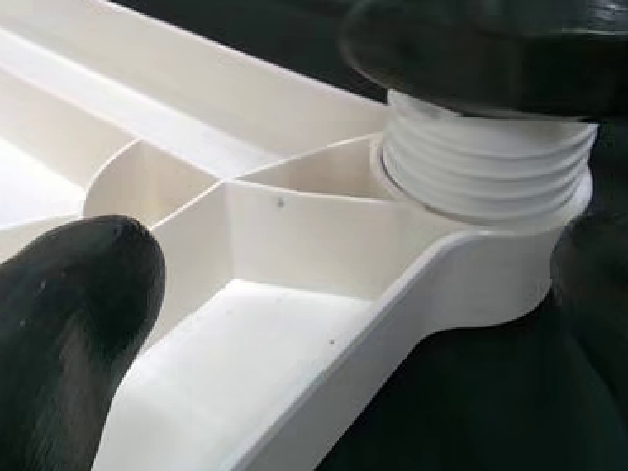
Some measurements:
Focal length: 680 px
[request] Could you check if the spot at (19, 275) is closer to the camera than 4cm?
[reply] no
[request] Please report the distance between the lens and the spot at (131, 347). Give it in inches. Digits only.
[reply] 3.5
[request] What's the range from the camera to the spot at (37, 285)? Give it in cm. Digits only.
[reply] 7.1
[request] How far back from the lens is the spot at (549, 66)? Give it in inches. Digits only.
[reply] 4.3
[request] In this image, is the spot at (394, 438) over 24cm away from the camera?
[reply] no
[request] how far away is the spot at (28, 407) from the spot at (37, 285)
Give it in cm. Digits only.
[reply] 1.5
